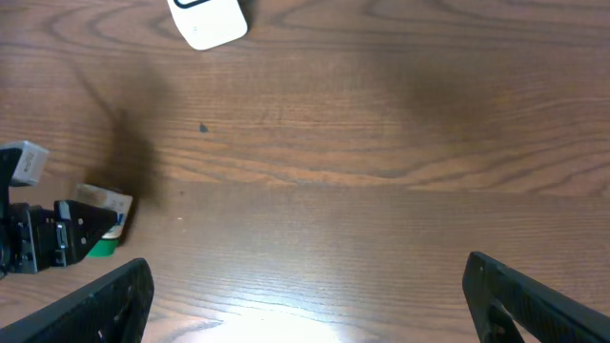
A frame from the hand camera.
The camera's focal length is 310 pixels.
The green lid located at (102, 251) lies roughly 15.6 in from the fingertips.
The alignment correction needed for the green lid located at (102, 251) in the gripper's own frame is 10.1 in to the left and 7.3 in down.
